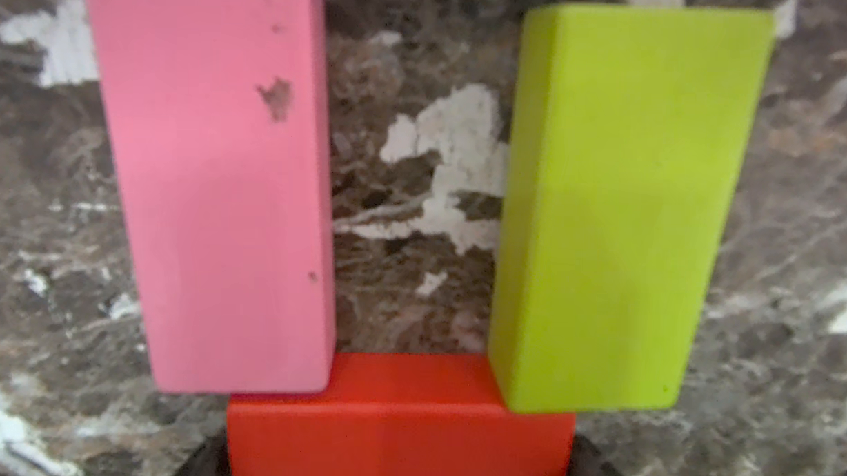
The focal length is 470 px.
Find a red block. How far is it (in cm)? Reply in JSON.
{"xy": [396, 430], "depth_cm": 8.2}
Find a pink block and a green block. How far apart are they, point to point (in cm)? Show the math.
Pink block: at (215, 179), depth ≈ 6.6 cm
Green block: at (624, 200), depth ≈ 6.7 cm
Gap in the image plane ≈ 5.8 cm
Depth gap = 6.7 − 6.6 = 0.1 cm
Straight-line distance = √(gap in the image plane² + depth gap²) = √(5.8² + 0.1²) = 5.8 cm
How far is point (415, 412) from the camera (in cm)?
8.1
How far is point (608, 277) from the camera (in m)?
0.071
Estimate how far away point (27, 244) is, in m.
0.085
